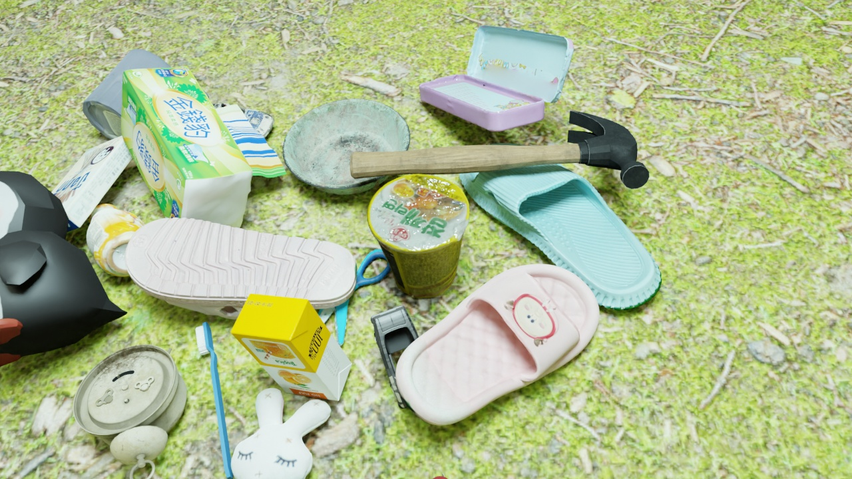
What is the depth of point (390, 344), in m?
0.556
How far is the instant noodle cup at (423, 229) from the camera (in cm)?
62.5
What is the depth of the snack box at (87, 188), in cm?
73.7
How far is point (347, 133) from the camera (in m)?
0.745
